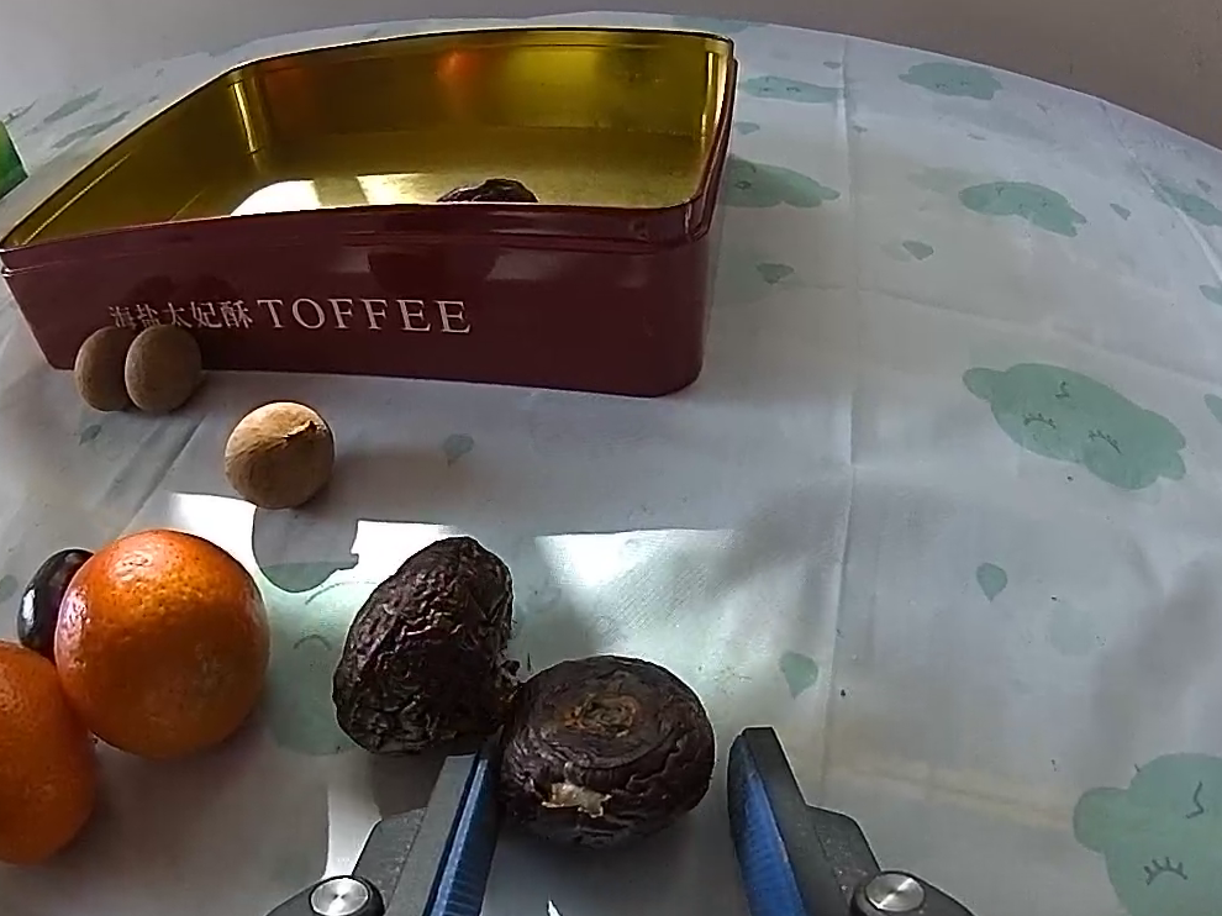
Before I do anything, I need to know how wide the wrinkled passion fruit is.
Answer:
approx. 32 millimeters
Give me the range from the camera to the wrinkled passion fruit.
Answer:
approx. 108 millimeters
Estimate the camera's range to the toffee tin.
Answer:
approx. 176 millimeters
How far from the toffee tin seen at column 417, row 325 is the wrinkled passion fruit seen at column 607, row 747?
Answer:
approx. 118 millimeters
